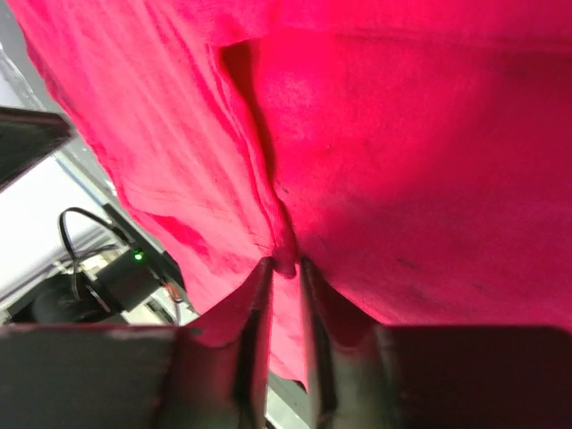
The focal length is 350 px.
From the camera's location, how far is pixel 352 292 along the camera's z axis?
0.131 meters

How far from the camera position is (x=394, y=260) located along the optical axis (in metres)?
0.103

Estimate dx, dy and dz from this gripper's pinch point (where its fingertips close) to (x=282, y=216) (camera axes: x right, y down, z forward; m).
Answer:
(-0.001, -0.020, -0.022)

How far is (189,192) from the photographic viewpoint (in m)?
0.176

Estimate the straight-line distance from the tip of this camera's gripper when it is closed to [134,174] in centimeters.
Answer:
13.7

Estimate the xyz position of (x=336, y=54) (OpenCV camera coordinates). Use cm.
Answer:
(1.0, -3.4, 7.3)

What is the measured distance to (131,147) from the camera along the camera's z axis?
0.201 meters

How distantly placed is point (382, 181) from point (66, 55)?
18.6cm

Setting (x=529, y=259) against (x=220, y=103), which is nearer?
(x=529, y=259)

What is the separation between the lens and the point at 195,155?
0.475 ft

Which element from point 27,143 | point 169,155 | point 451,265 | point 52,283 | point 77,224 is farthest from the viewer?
point 77,224

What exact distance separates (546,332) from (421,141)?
0.047 m

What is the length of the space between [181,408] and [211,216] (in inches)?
5.59

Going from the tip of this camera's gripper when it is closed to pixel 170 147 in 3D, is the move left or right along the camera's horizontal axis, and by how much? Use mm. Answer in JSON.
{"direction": "left", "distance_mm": 53}

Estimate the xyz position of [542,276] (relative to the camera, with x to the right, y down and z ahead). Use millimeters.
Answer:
(54, 12, 74)

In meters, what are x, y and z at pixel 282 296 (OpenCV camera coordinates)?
(-0.004, 0.041, 0.186)

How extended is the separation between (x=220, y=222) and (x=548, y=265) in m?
0.133

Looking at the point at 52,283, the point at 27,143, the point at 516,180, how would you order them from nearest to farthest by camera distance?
the point at 516,180 → the point at 27,143 → the point at 52,283

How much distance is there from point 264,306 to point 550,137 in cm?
7.2

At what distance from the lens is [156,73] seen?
0.127 metres

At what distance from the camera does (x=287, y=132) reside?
9.9 cm

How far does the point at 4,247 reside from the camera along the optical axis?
2.008 ft

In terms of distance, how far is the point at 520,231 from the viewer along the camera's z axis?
0.070 metres

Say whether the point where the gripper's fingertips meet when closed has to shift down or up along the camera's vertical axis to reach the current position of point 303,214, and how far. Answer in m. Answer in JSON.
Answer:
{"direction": "up", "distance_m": 0.021}

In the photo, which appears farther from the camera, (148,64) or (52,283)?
(52,283)

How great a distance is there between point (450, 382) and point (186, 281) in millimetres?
349
